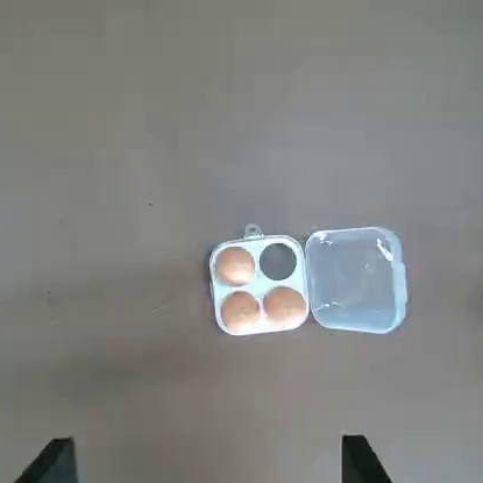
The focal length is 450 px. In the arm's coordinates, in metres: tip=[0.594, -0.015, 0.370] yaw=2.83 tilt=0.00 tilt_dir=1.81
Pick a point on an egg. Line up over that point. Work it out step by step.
Egg: pixel (234, 262)
Going straight down, the gripper lands at: (230, 295)
Error right in the image ~ 0.005 m
Error up in the image ~ 0.037 m
Image right, in the arm's axes = (cos(yaw), sin(yaw)) = (cos(2.83), sin(2.83)) = (-0.952, 0.307)
Image up, in the arm's axes = (-sin(yaw), cos(yaw)) = (-0.307, -0.952)
Move = error right * image right + error up * image up = 0.005 * (-0.952, 0.307) + 0.037 * (-0.307, -0.952) = (-0.016, -0.034) m
Target = tip + move = (0.594, -0.015) + (-0.016, -0.034) = (0.578, -0.049) m
Length of the move = sqrt((-0.016)**2 + (-0.034)**2) = 0.038 m
Lined up already (within 0.02 m)? 0.038 >= 0.02, so no
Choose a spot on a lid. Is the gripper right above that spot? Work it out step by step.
Lid: pixel (356, 274)
Going straight down, the gripper lands at: (230, 295)
Error right in the image ~ 0.133 m
Error up in the image ~ 0.023 m
Image right, in the arm's axes = (cos(yaw), sin(yaw)) = (cos(2.83), sin(2.83)) = (-0.952, 0.307)
Image up, in the arm's axes = (-sin(yaw), cos(yaw)) = (-0.307, -0.952)
Move = error right * image right + error up * image up = 0.133 * (-0.952, 0.307) + 0.023 * (-0.307, -0.952) = (-0.134, 0.019) m
Target = tip + move = (0.594, -0.015) + (-0.134, 0.019) = (0.460, 0.004) m
Length of the move = sqrt((-0.134)**2 + 0.019**2) = 0.135 m
Lined up (within 0.02 m)? 0.135 >= 0.02, so no
